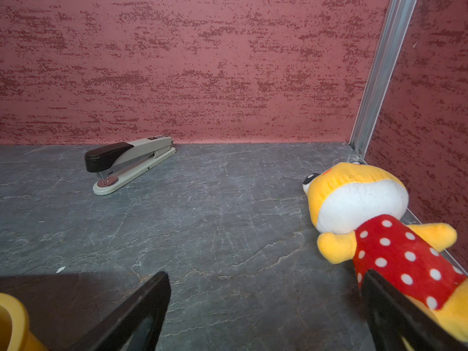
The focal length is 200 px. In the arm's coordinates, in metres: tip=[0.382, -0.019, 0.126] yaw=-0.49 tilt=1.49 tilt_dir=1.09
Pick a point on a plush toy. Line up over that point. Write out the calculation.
Plush toy: at (365, 206)
Where the gripper would land: below the picture
Error right in the picture ≈ 0.106 m
Error up in the picture ≈ 0.105 m
Picture right, in the arm's axes = (cos(yaw), sin(yaw)) = (cos(-0.49), sin(-0.49)) = (0.882, -0.471)
Picture up, in the arm's axes = (-sin(yaw), cos(yaw)) = (0.471, 0.882)
Move = error right · picture right + error up · picture up = 0.106 · (0.882, -0.471) + 0.105 · (0.471, 0.882) = (0.143, 0.043) m
Goal = tip + move = (0.382, -0.019) + (0.143, 0.043) = (0.525, 0.024) m
Distance to move = √(0.143² + 0.043²) = 0.149 m
Already lined up (within 0.02 m)? 0.149 ≥ 0.02, so no
